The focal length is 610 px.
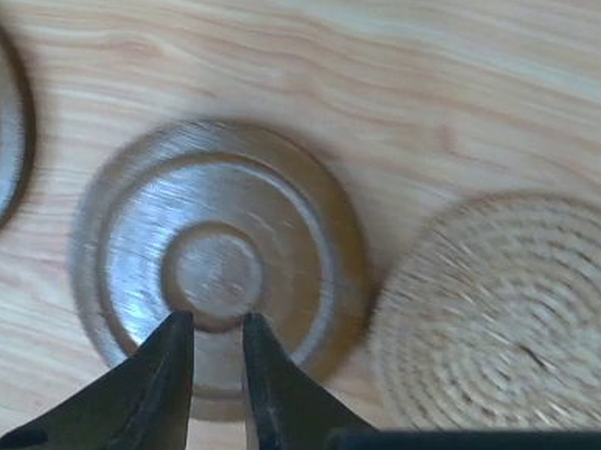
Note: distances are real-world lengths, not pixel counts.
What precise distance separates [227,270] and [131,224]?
0.039 m

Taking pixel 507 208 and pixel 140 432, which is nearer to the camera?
pixel 140 432

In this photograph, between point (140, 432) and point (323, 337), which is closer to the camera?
point (140, 432)

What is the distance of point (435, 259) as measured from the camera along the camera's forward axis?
20.9cm

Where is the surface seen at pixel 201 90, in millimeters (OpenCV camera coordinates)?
(-35, -47, 212)

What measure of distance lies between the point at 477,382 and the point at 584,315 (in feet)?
0.134

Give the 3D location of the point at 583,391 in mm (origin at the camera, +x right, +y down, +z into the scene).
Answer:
(94, 56, 208)

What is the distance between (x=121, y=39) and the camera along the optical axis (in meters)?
0.214

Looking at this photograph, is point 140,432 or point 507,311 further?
point 507,311

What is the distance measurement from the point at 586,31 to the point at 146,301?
16.9 cm

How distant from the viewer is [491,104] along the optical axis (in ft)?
0.656

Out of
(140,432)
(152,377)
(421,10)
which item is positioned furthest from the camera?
(421,10)

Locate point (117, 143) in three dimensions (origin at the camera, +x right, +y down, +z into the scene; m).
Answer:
(-0.068, -0.030, 0.219)

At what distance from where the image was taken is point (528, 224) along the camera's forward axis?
0.203 meters

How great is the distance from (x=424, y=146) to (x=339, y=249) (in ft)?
0.144

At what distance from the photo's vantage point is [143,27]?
0.212 meters

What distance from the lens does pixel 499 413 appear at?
0.212 m

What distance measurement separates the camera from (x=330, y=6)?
7.97 inches

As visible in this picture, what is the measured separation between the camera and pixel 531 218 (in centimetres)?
20.3

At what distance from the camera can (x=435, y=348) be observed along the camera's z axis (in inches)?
8.38

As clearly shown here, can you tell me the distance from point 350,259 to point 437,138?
0.160 feet

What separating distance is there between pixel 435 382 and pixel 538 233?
61 millimetres

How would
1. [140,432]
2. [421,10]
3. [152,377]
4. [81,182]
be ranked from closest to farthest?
[140,432] < [152,377] < [421,10] < [81,182]
